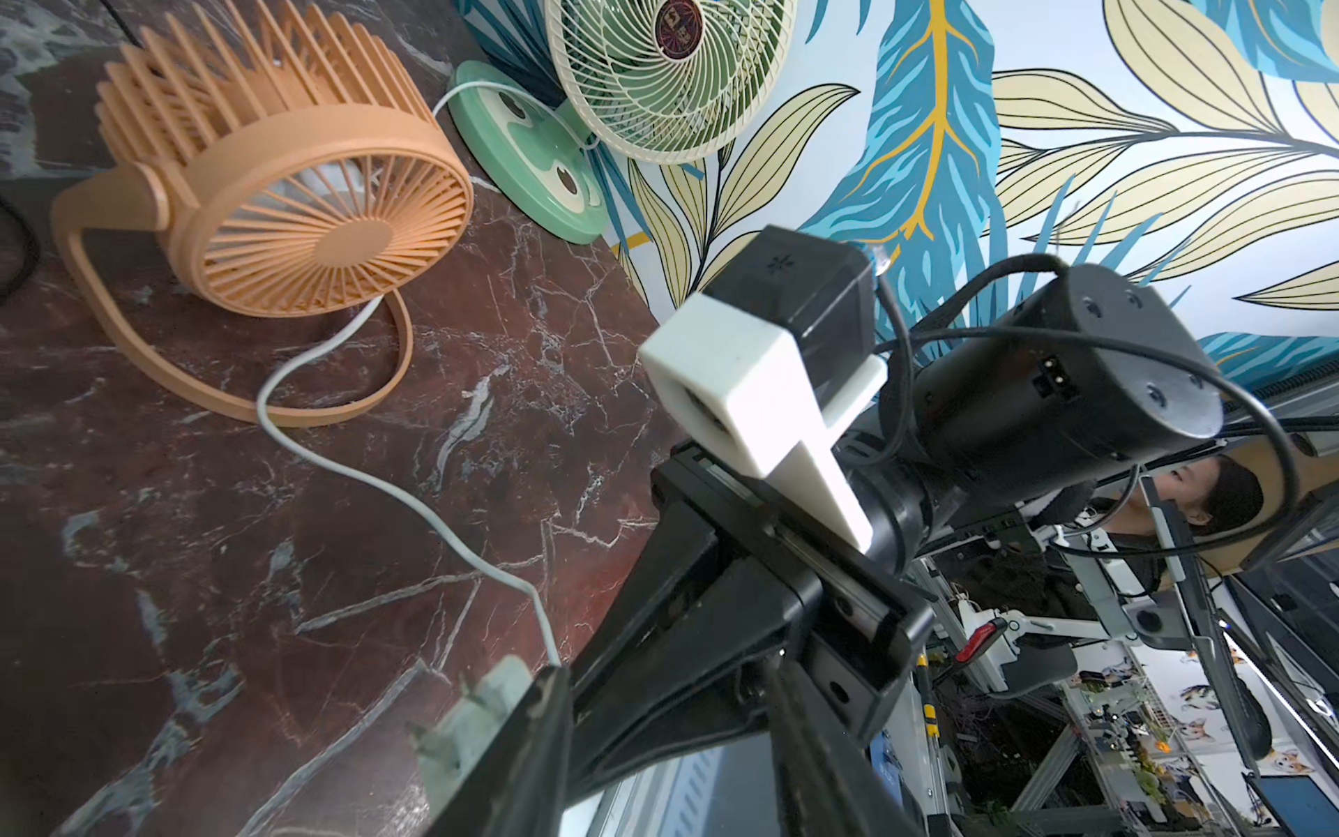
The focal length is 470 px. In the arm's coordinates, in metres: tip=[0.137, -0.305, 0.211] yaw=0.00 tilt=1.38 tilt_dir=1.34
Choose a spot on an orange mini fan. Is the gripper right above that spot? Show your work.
Orange mini fan: at (290, 172)
Spot straight below the gripper: (285, 804)
Gap right in the image ≈ -0.123 m
Gap up in the image ≈ 0.151 m
Image right, in the arm's axes = (cos(yaw), sin(yaw)) = (cos(0.00), sin(0.00)) = (1.000, 0.000)
Image up, in the arm's axes = (-sin(yaw), cos(yaw)) = (0.000, 1.000)
Move = gap right × image right + gap up × image up = -0.123 × (1.000, 0.000) + 0.151 × (0.000, 1.000) = (-0.123, 0.151) m
Goal = tip + move = (0.137, -0.305) + (-0.123, 0.151) = (0.014, -0.154) m
Distance to move = √((-0.123)² + 0.151²) = 0.195 m
Lined up (within 0.02 m)? 0.195 ≥ 0.02, so no
